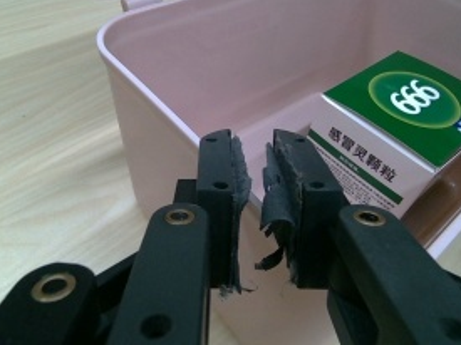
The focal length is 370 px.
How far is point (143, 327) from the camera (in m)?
0.05
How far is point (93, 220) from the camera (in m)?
0.24
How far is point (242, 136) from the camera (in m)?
0.29
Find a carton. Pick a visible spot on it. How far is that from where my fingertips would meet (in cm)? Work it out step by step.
Where the fingertips would meet: at (253, 150), depth ≈ 11.2 cm
Carton: at (403, 123), depth ≈ 20.3 cm
Forward = object depth - fingertip depth = 20.3 - 11.2 = 9.1 cm
Right of the fingertips ≈ 9.2 cm
Down from the fingertips ≈ -1.4 cm
Straight-line distance = √(forward² + right² + down²) = √(9.1² + 9.2² + (-1.4)²) = 13.0 cm
